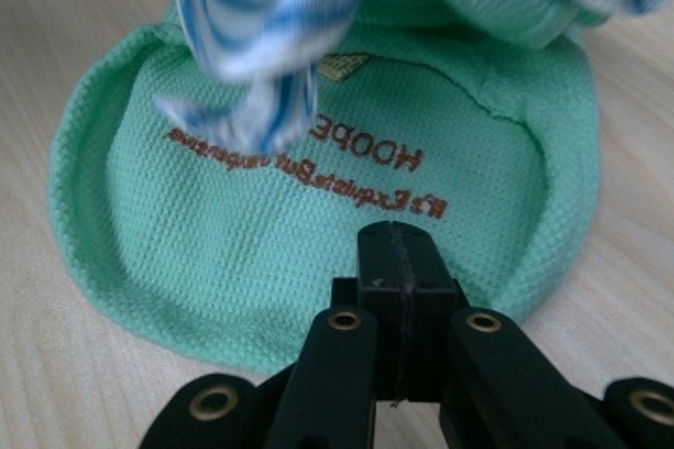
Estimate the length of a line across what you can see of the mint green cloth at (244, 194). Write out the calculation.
Real size ≈ 16.7 cm
Endpoints: (49, 189), (593, 205)
Size in the image = √((593 - 49)² + (205 - 189)²) = 544 px
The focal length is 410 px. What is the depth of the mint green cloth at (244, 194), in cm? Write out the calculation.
Depth = focal length · real size / size in the image = 410 · 16.7 / 544 = 12.6 cm
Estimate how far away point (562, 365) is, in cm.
10.5
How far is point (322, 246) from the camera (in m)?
0.116
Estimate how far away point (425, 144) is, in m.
0.132
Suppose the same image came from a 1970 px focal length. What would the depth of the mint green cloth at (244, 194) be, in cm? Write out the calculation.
Depth = focal length · real size / size in the image = 1970 · 16.7 / 544 = 60.5 cm
